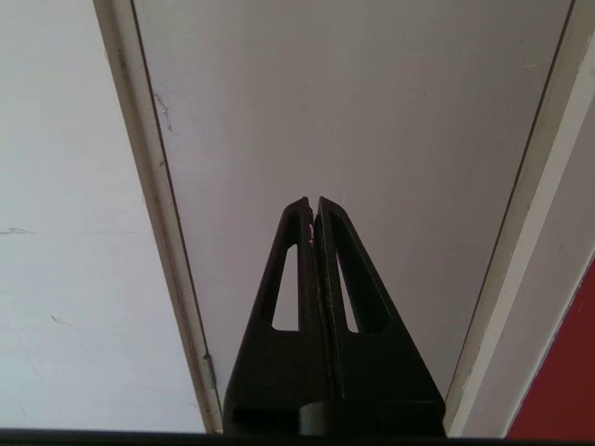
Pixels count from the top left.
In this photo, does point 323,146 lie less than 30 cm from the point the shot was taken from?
No.
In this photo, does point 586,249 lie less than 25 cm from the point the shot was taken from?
No.
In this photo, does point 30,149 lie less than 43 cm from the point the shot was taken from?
No.
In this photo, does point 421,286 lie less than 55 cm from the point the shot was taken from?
No.
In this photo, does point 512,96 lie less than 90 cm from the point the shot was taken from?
Yes.
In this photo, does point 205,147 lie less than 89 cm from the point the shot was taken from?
Yes.
